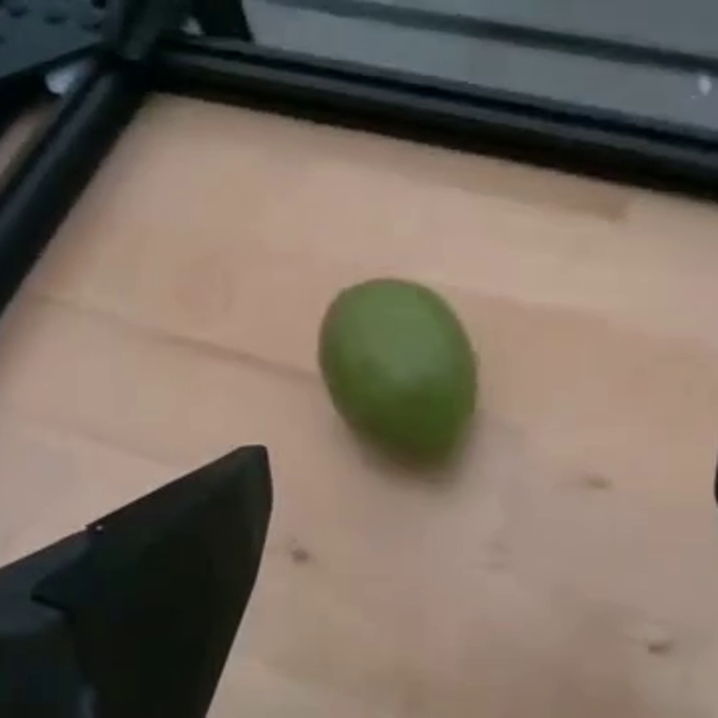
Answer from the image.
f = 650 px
**Determine the left-right offset of the small green fruit from the fingertips. Roughly is fine. Write numbers in words.**
Two centimetres left.

**How much further along its pointing direction must the tool tip go to reach the level of the small green fruit? Roughly is fine. Write numbers in words.**
Eight centimetres.

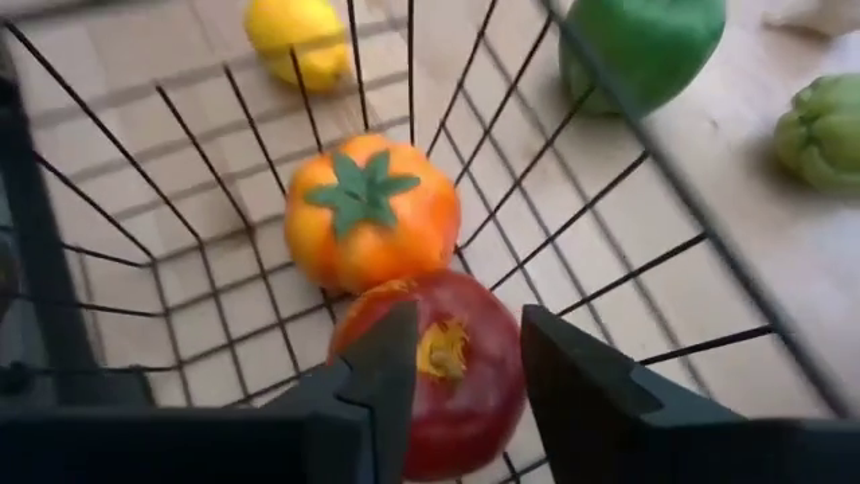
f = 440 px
**Determine the left-right offset of the orange tomato at [370, 221] from the fingertips. Roughly is fine. Write numbers in words.**
Four centimetres left.

**How much further along its pointing direction must the tool tip go to reach the level of the orange tomato at [370, 221]? Roughly is fine. Write numbers in words.**
Seven centimetres.

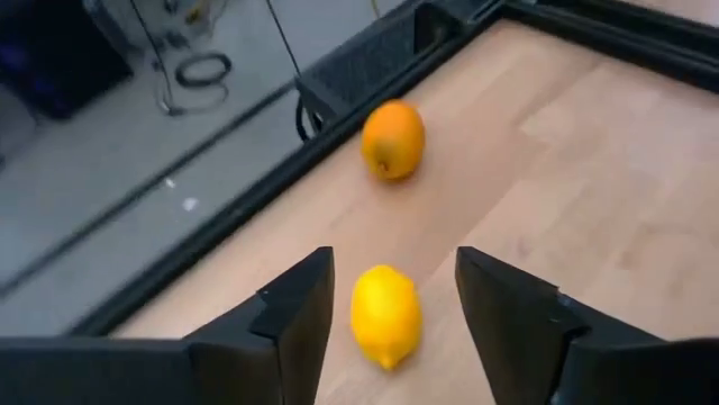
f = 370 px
**How much further along its pointing direction must the tool tip go to reach the level of the orange? Roughly is fine. Write numbers in words.**
Twenty-two centimetres.

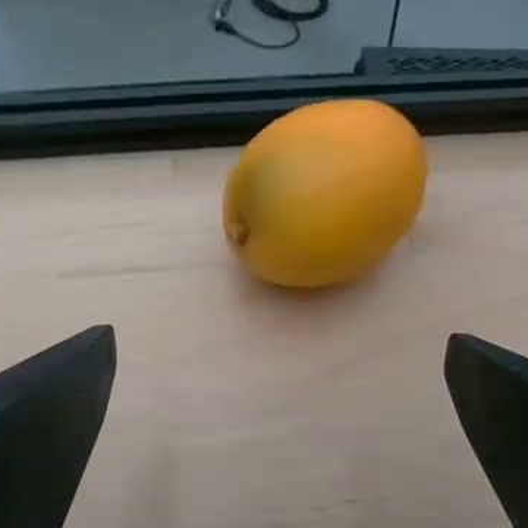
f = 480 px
**How much further along its pointing direction must the tool tip go to reach the level of the lemon? Roughly is fine. Write numbers in words.**
Five centimetres.

